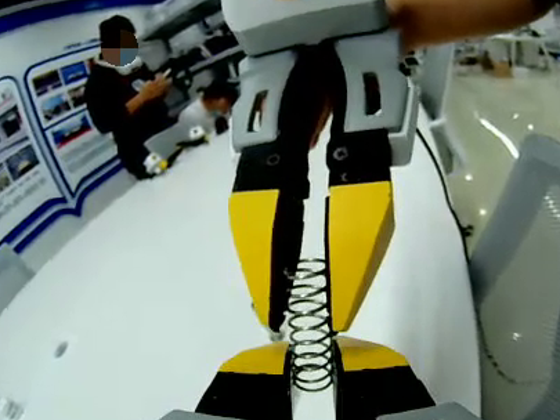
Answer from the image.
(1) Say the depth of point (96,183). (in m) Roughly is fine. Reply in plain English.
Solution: The depth of point (96,183) is 2.1 m.
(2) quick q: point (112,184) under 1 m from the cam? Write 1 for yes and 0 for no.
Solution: 0
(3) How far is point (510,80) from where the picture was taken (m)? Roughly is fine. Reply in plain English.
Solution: Relative to the camera, point (510,80) sits at a depth of 3.0 m.
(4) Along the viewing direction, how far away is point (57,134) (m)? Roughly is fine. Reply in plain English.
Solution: In camera coordinates, point (57,134) has a depth of 1.7 m.
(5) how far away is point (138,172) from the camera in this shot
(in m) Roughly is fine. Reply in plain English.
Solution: The estimated depth of point (138,172) from the camera is 1.4 m.
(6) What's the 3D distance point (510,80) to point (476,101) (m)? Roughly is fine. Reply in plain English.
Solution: Measured point to point, point (510,80) and point (476,101) are 1.1 m apart.
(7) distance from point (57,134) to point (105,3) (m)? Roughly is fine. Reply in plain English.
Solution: Straight-line distance, point (57,134) to point (105,3): 1.4 m.
